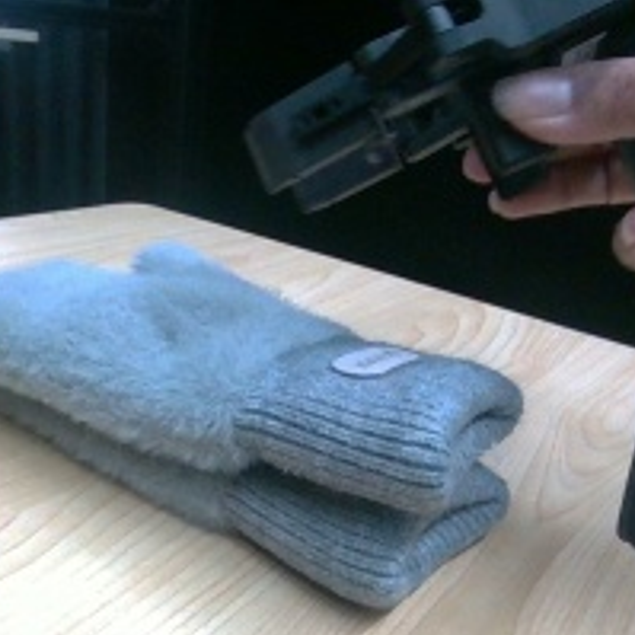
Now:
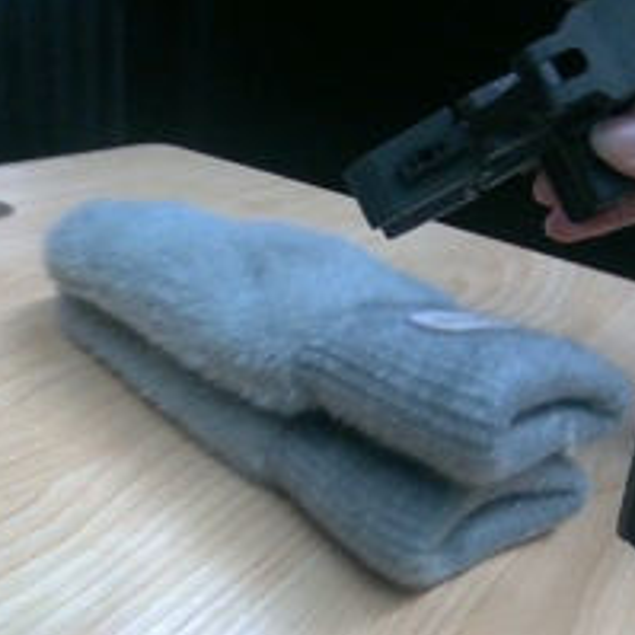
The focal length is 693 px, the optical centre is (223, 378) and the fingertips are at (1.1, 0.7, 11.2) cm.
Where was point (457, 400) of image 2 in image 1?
[404, 448]
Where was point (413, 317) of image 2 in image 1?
[335, 364]
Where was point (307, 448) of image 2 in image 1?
[263, 493]
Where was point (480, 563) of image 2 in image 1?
[429, 577]
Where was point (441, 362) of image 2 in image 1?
[380, 412]
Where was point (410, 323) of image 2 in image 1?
[335, 372]
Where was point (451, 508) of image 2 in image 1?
[408, 533]
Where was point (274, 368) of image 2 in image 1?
[215, 434]
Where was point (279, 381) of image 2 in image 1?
[221, 445]
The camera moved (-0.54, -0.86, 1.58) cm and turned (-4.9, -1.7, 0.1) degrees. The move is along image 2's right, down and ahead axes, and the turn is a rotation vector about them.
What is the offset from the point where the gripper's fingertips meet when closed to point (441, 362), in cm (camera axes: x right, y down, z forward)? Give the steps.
In image 1: (380, 412)
Lens distortion: small
With the camera's turn undone = (380, 412) rotated by (4.9, 1.7, -0.1) degrees = (402, 352)
Parallax in x = 402 - 441 = -39 px
Pixels from centre = 402 - 223 = 179 px
Depth = (focal length * move right - pixels from centre * move ahead) / parallax = (693 * (-0.54) - 179 * 1.58) / (-39) = (-374.22 - 282.82) / (-39) = -657.04 / (-39) = 16.8 cm
Right of the camera = (x - centre x) * depth / focal length = (441 - 223) * 16.8 / 693 = 5.3 cm
Down from the camera = (y - centre y) * depth / focal length = (362 - 378) * 16.8 / 693 = -0.4 cm
From the fingertips = (right, down, depth) - fingertips = (5.3, -0.4, 16.8) - (1.1, 0.7, 11.2) = (4.2, -1.1, 5.6) cm
Between the fingers? no
